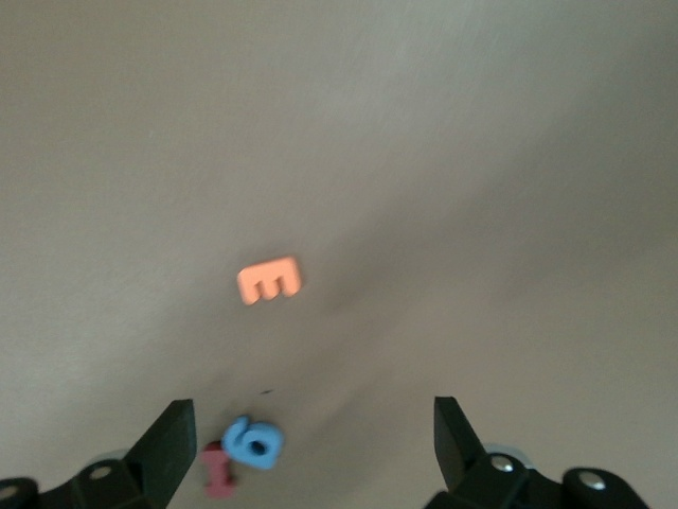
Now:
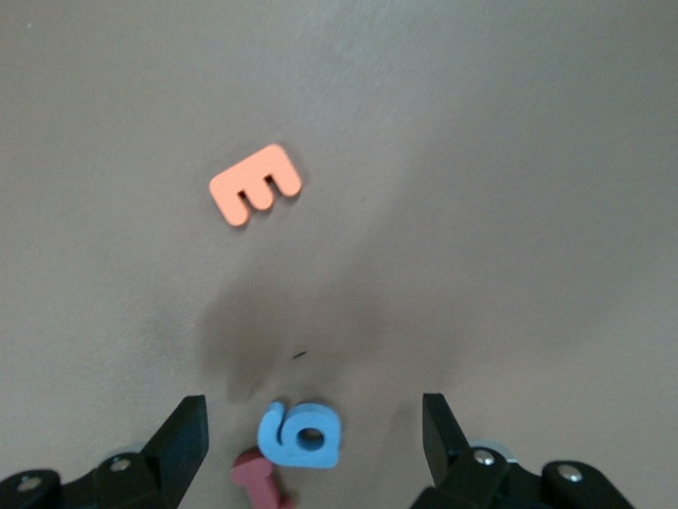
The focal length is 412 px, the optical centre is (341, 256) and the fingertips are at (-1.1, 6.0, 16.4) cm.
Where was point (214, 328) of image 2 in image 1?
[209, 367]
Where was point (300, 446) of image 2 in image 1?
[249, 451]
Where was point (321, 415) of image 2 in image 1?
[271, 434]
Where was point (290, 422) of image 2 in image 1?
[248, 434]
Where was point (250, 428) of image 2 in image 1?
[220, 429]
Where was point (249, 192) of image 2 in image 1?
[263, 285]
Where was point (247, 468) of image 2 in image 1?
[211, 454]
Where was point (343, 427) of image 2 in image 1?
[284, 444]
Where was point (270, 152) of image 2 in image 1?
[285, 262]
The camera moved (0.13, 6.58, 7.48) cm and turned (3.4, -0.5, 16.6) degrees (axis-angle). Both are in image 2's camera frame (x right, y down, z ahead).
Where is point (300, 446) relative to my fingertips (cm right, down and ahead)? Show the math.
In image 1: (249, 451)
Lens distortion: small
With the camera's turn undone = (249, 451) rotated by (-3.4, 0.5, -16.6) degrees = (315, 500)
Parallax in y = 500 - 446 = 54 px
Pixels from centre = 500 - 256 = 244 px
Depth = (focal length * move down - pixels from centre * move ahead) / parallax = (412 * 6.58 - 244 * 7.48) / 54 = (2710.96 - 1825.12) / 54 = 885.84 / 54 = 16.4 cm
Right of the camera = (x - centre x) * depth / focal length = (300 - 341) * 16.4 / 412 = -1.6 cm
Down from the camera = (y - centre y) * depth / focal length = (446 - 256) * 16.4 / 412 = 7.6 cm
From the fingertips = (right, down, depth) - fingertips = (-1.6, 7.6, 16.4) - (-1.1, 6.0, 16.4) = (-0.5, 1.6, 0.0) cm
Would closing now pinch that exact spot? maybe
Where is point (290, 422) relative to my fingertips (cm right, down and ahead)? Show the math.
In image 1: (248, 434)
Lens distortion: small
With the camera's turn undone = (248, 434) rotated by (-3.4, 0.5, -16.6) degrees = (309, 483)
Parallax in y = 483 - 422 = 61 px
Pixels from centre = 483 - 256 = 227 px
Depth = (focal length * move down - pixels from centre * move ahead) / parallax = (412 * 6.58 - 227 * 7.48) / 61 = (2710.96 - 1697.96) / 61 = 1013 / 61 = 16.6 cm
Right of the camera = (x - centre x) * depth / focal length = (290 - 341) * 16.6 / 412 = -2.1 cm
Down from the camera = (y - centre y) * depth / focal length = (422 - 256) * 16.6 / 412 = 6.7 cm
From the fingertips = (right, down, depth) - fingertips = (-2.1, 6.7, 16.6) - (-1.1, 6.0, 16.4) = (-1.0, 0.7, 0.2) cm
Would closing now pinch that exact spot? yes
